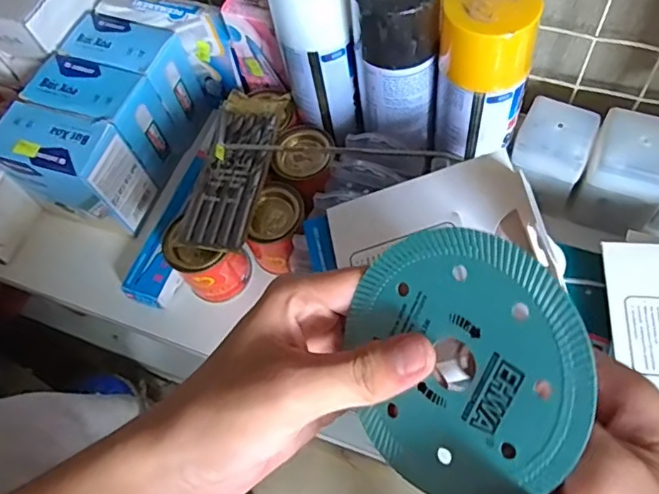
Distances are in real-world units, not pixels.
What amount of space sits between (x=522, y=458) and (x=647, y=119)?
0.330 meters

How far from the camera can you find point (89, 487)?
0.244 meters

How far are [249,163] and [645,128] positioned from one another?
1.034ft

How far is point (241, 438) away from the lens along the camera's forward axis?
227mm

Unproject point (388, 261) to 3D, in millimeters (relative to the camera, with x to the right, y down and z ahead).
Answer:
(25, 6, 235)

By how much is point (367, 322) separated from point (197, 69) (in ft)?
1.294

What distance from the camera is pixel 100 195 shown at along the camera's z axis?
1.575ft

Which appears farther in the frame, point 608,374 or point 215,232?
point 215,232

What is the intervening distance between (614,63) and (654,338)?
0.785 feet

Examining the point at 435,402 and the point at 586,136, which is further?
the point at 586,136

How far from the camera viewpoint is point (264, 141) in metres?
0.484

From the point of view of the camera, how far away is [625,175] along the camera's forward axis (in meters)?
0.417

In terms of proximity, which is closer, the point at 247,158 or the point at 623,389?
the point at 623,389

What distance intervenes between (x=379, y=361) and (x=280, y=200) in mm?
267

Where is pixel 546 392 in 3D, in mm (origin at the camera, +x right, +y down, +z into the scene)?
(74, 50, 193)

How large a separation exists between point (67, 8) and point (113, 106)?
0.130 metres

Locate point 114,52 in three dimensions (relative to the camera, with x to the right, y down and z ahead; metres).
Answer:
(-0.190, -0.173, 0.502)

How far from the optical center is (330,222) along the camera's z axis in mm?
397

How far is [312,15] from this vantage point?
39.3 centimetres

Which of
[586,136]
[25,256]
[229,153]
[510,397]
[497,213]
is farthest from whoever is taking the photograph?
[25,256]

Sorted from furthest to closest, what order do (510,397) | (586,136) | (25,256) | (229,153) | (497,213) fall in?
(25,256), (229,153), (586,136), (497,213), (510,397)

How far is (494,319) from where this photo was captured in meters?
0.206

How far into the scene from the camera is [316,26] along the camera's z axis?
40.0 cm
